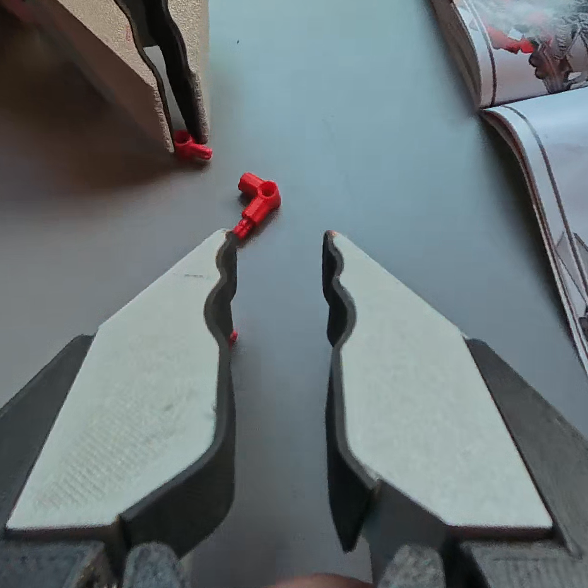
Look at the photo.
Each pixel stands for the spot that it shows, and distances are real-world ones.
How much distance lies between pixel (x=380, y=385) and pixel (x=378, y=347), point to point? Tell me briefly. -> They're about 10 millimeters apart.
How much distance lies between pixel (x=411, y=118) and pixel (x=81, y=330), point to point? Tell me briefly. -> They're about 144 millimeters apart.
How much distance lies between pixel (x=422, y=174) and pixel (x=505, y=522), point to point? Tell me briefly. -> They're about 143 millimeters apart.
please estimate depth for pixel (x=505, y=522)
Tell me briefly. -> Roughly 65 millimeters from the viewpoint.
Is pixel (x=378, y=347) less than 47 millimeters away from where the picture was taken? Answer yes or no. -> No
